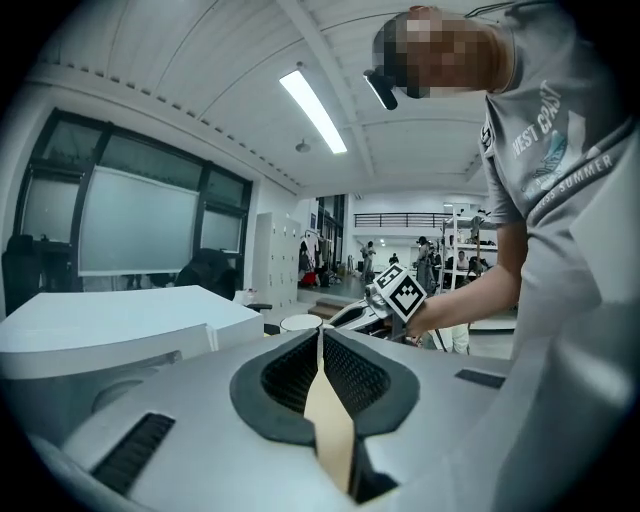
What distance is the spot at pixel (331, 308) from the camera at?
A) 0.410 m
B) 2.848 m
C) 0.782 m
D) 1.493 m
B)
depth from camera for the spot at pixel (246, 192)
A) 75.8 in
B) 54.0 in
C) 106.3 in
C)
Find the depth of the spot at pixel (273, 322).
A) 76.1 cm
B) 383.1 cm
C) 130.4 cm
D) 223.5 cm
D)
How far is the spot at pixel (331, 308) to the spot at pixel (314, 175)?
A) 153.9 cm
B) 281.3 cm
B)
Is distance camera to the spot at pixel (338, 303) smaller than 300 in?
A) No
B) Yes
B)
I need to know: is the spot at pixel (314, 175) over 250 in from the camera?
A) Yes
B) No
B)
